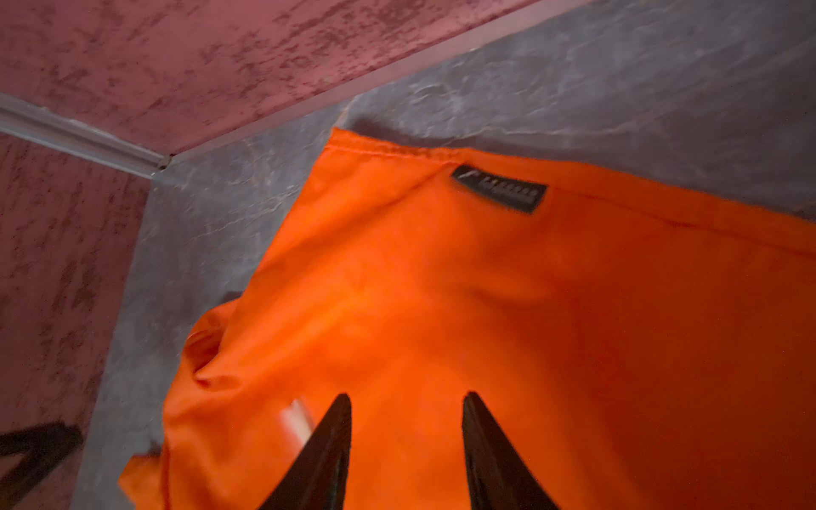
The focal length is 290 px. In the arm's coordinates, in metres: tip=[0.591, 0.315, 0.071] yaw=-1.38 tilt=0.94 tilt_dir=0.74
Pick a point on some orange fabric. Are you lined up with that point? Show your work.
Orange fabric: pixel (529, 331)
Spot straight below the gripper: (457, 391)
Offset right in the image: about 0.033 m
Offset up in the image: about 0.024 m
Image right, in the arm's axes = (cos(yaw), sin(yaw)) = (cos(-1.38), sin(-1.38)) = (0.190, -0.982)
Image up, in the arm's axes = (-sin(yaw), cos(yaw)) = (0.982, 0.190)
Move = offset right * image right + offset up * image up = 0.033 * (0.190, -0.982) + 0.024 * (0.982, 0.190) = (0.030, -0.028) m
New position = tip + move = (0.591, 0.315) + (0.030, -0.028) = (0.621, 0.287) m
Length of the move = sqrt(0.030^2 + (-0.028)^2) = 0.041 m
Lined up (within 0.02 m)? 0.041 >= 0.02, so no
